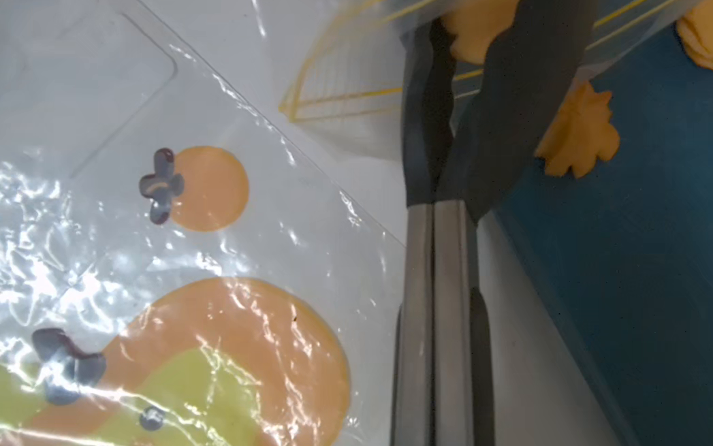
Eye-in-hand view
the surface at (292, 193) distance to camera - 17.5 centimeters
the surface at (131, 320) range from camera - 16.4 centimeters
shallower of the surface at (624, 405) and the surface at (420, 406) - the surface at (420, 406)
